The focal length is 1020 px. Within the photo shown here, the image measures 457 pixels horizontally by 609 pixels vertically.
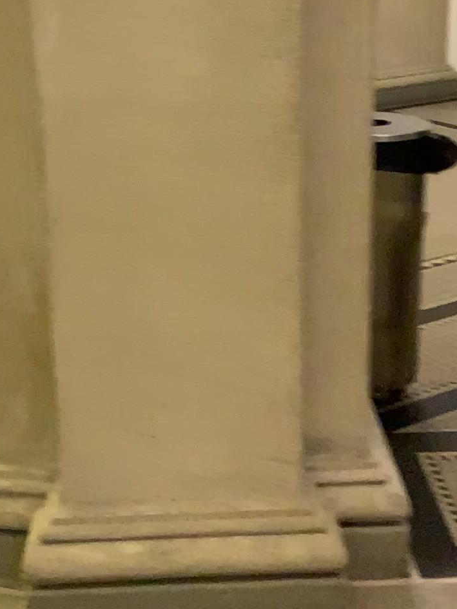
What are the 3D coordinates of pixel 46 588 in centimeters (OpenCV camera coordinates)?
(-39, 61, 230)

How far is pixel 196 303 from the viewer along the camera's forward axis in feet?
7.08

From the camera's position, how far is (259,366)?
2217 millimetres

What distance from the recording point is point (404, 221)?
3.14m

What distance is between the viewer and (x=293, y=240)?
212cm

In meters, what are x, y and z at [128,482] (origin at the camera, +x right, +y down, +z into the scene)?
(-0.22, 0.39, 2.31)

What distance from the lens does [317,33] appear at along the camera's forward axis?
2.09 meters

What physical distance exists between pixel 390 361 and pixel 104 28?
74.7 inches

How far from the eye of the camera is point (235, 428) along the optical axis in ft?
7.45

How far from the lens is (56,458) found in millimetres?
2305

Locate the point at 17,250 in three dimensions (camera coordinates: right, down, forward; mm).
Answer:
(-471, -121, 2290)

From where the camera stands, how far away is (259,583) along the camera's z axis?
2312 millimetres

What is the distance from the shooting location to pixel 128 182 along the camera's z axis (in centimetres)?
205
